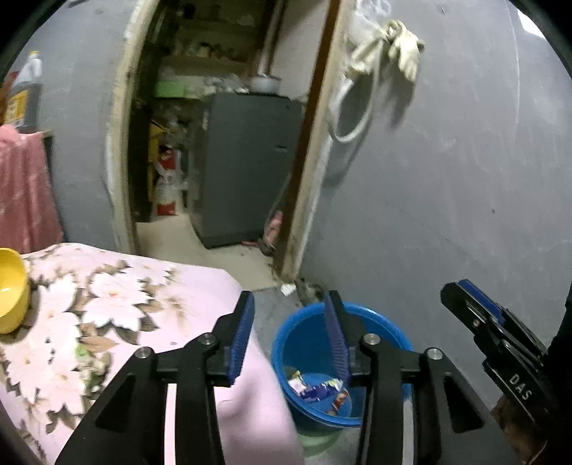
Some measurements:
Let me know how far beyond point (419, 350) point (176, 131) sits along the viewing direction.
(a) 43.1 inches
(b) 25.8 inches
(b) 25.8 inches

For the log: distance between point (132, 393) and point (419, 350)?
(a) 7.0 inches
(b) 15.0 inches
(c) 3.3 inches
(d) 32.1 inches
(d) 32.1 inches

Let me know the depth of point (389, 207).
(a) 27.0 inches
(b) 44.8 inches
(a) 27.0 inches

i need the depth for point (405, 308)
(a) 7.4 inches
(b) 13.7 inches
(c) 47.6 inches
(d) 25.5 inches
(d) 25.5 inches

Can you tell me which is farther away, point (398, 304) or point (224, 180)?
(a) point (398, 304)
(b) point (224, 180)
(b) point (224, 180)

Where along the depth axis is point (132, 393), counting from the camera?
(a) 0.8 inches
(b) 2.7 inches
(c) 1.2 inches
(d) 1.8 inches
(d) 1.8 inches

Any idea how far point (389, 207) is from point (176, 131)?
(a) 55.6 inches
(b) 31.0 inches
(a) 55.6 inches

